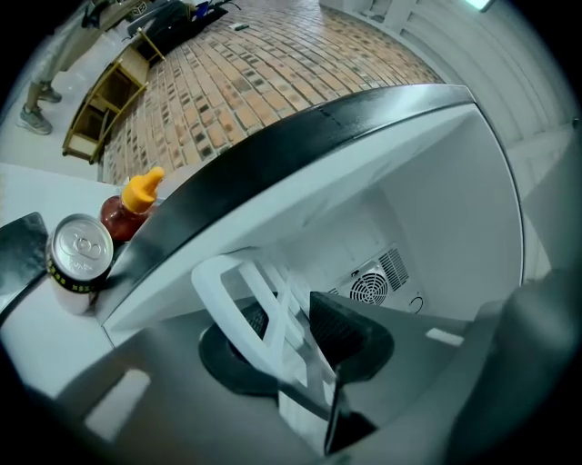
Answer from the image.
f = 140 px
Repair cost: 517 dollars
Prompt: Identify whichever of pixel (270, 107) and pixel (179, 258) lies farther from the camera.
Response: Pixel (270, 107), it's more distant.

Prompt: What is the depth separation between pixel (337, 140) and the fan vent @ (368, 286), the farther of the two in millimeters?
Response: 193 millimetres more distance.

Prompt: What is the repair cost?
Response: 517 dollars

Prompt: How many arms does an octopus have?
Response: Eight arms

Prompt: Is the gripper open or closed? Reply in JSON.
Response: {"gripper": "partly open, fingers apart around a white object"}

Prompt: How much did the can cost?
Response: Can't tell from the photo.

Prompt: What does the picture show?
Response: A fisheye view of a gripper with dark fingers around a white slatted object inside an open white container, with other items and a brick surface beyond.

